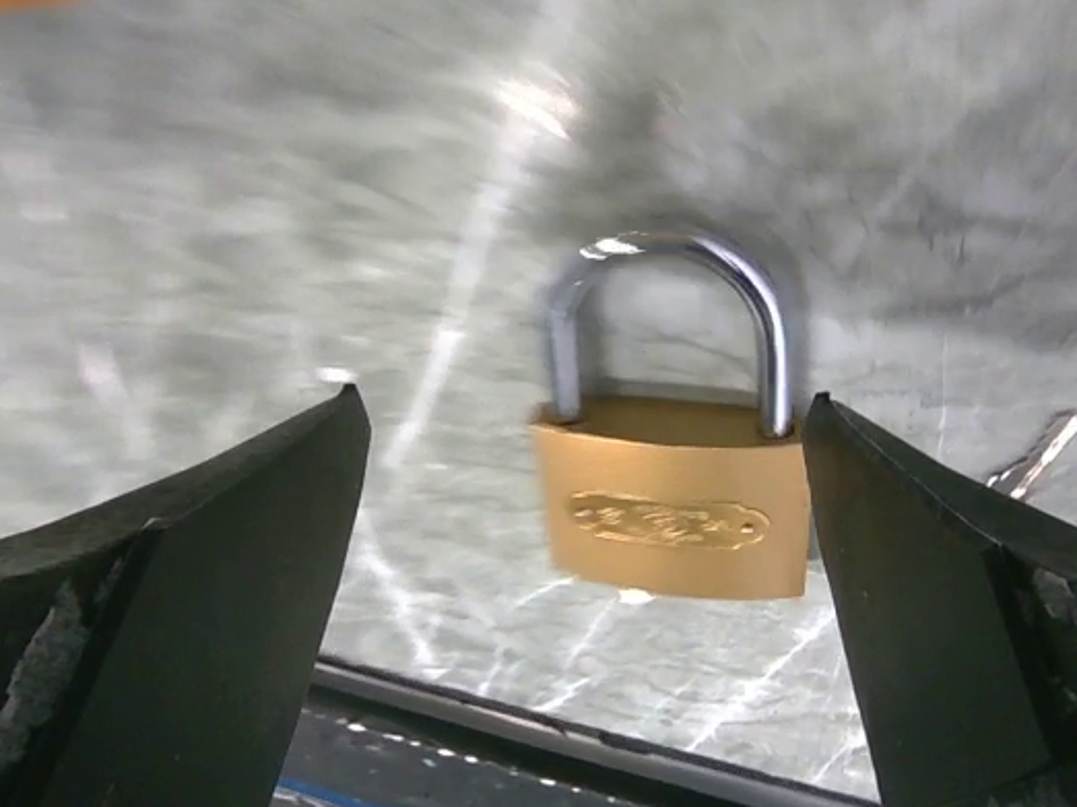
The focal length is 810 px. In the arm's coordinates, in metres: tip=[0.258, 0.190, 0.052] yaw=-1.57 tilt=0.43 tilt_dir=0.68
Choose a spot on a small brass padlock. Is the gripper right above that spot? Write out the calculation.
Small brass padlock: at (675, 498)
Spot straight below the gripper: (643, 297)
Offset right in the picture ≈ 0.013 m
Offset up in the picture ≈ -0.043 m
Picture right, in the arm's axes = (cos(yaw), sin(yaw)) = (cos(-1.57), sin(-1.57)) = (0.001, -1.000)
Picture up, in the arm's axes = (-sin(yaw), cos(yaw)) = (1.000, 0.001)
Move = offset right × picture right + offset up × picture up = 0.013 × (0.001, -1.000) + (-0.043) × (1.000, 0.001) = (-0.043, -0.013) m
New position = tip + move = (0.258, 0.190) + (-0.043, -0.013) = (0.215, 0.177) m
Length of the move = √((-0.043)² + (-0.013)²) = 0.045 m
Lined up (within 0.02 m)? 0.045 ≥ 0.02, so no
